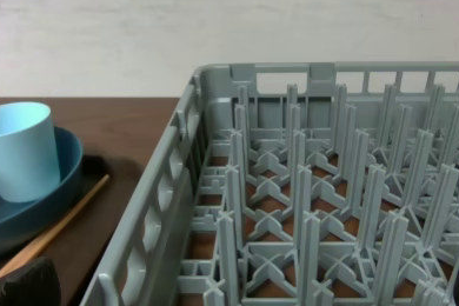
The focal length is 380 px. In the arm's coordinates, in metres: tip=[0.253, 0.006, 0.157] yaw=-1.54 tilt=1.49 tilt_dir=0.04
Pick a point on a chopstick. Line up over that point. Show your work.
Chopstick: at (48, 233)
Spot straight below the gripper: below the image
Offset right in the image ≈ -0.200 m
Offset up in the image ≈ 0.194 m
Image right, in the arm's axes = (cos(yaw), sin(yaw)) = (cos(-1.54), sin(-1.54)) = (0.031, -1.000)
Image up, in the arm's axes = (-sin(yaw), cos(yaw)) = (1.000, 0.031)
Move = offset right × image right + offset up × image up = -0.200 × (0.031, -1.000) + 0.194 × (1.000, 0.031) = (0.188, 0.206) m
Target = tip + move = (0.253, 0.006) + (0.188, 0.206) = (0.441, 0.212) m
Distance to move = √(0.188² + 0.206²) = 0.279 m
Lined up before the move (within 0.02 m)? 0.279 ≥ 0.02, so no
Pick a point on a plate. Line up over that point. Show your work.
Plate: at (4, 223)
Spot straight below the gripper: below the image
Offset right in the image ≈ -0.212 m
Offset up in the image ≈ 0.167 m
Image right, in the arm's axes = (cos(yaw), sin(yaw)) = (cos(-1.54), sin(-1.54)) = (0.031, -1.000)
Image up, in the arm's axes = (-sin(yaw), cos(yaw)) = (1.000, 0.031)
Move = offset right × image right + offset up × image up = -0.212 × (0.031, -1.000) + 0.167 × (1.000, 0.031) = (0.160, 0.217) m
Target = tip + move = (0.253, 0.006) + (0.160, 0.217) = (0.413, 0.223) m
Distance to move = √(0.160² + 0.217²) = 0.270 m
Lined up before the move (within 0.02 m)? 0.270 ≥ 0.02, so no
